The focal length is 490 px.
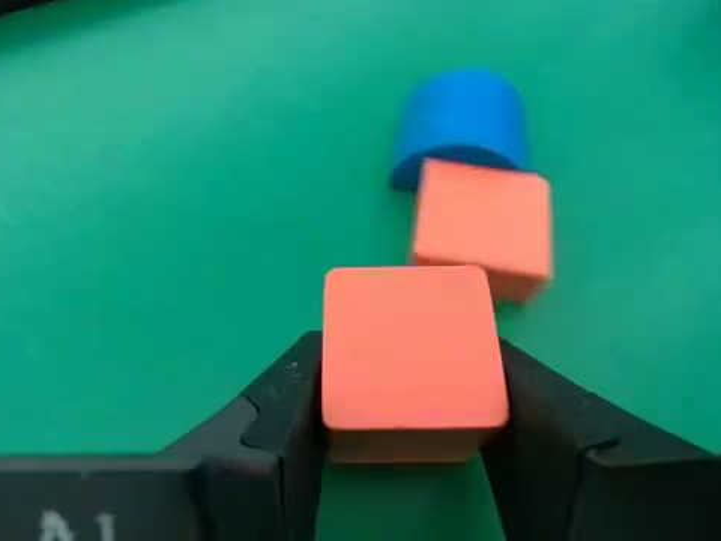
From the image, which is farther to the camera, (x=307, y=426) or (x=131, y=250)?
(x=131, y=250)

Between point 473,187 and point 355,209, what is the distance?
33 mm

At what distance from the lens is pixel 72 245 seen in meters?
0.126

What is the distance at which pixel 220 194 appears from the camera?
137mm

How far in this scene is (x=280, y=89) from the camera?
161 mm

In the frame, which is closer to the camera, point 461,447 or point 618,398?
point 461,447

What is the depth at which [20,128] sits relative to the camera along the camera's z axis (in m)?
0.146

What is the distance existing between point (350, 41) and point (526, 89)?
0.210 feet

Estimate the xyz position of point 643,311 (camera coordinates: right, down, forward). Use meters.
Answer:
(0.072, 0.011, 0.125)

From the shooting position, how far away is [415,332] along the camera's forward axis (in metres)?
0.086

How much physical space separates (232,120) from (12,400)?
9.7cm

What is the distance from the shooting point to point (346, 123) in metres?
0.154

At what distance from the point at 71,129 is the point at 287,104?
67 millimetres

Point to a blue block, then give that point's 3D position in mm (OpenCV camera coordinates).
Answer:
(461, 122), at (27, -39, 129)

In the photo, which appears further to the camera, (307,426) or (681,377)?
(681,377)

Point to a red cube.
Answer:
(407,361)

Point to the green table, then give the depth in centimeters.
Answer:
(92, 226), 13.0 centimeters

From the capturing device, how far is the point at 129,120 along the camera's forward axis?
15.0 cm

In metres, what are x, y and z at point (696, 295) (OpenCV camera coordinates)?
(0.088, 0.007, 0.128)

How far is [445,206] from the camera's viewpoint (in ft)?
0.391
